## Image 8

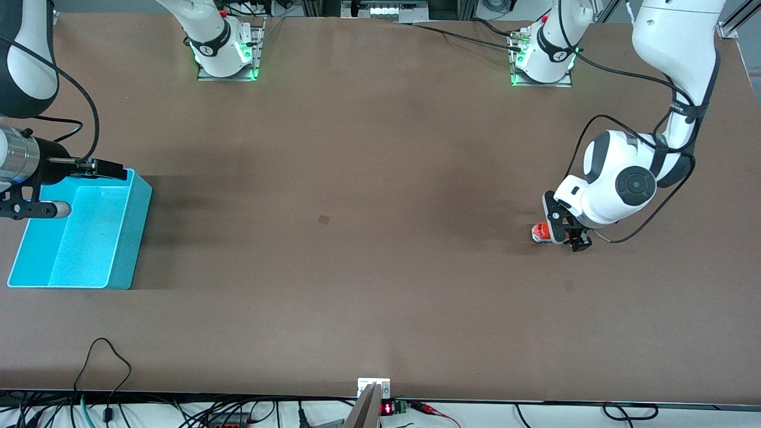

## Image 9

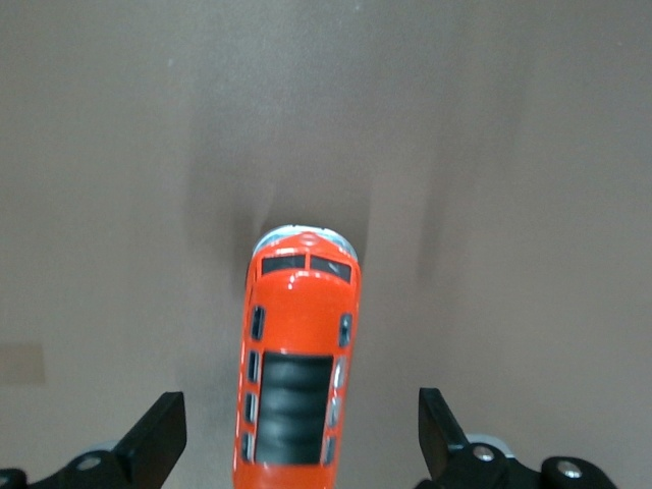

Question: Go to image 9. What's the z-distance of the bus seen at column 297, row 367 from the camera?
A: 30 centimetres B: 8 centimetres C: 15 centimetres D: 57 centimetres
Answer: C

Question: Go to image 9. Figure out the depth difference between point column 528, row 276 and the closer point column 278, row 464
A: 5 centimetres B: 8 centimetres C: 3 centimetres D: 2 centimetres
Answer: A

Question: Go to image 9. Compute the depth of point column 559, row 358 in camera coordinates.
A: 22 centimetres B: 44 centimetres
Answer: A

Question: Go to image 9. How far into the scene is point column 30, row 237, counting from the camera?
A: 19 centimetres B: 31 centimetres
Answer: A

